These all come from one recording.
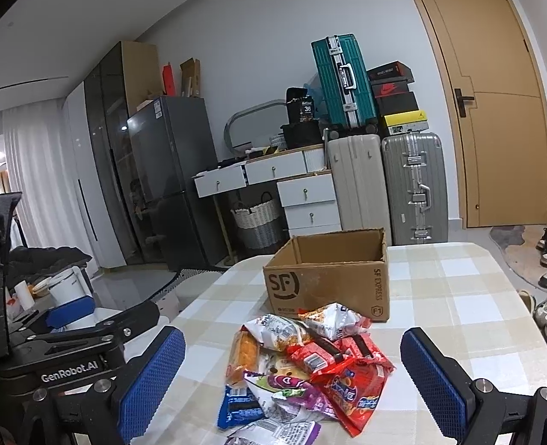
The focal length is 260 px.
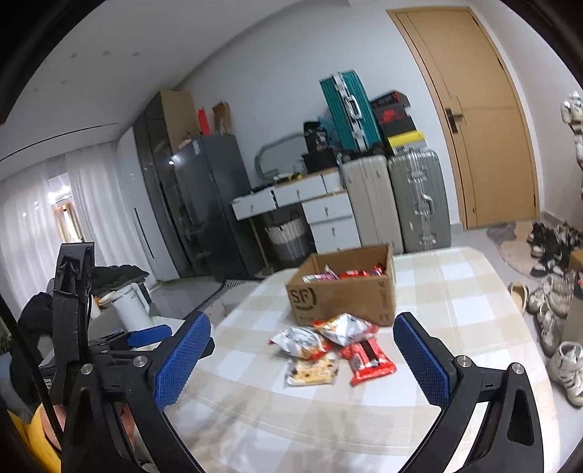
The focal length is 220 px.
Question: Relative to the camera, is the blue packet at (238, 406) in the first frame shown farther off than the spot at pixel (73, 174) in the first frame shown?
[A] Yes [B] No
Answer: B

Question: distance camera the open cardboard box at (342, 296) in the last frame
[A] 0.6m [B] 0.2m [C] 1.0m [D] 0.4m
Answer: D

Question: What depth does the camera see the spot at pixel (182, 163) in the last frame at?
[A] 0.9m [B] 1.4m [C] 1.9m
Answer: C

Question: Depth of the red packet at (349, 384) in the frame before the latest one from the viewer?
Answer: 0.2m

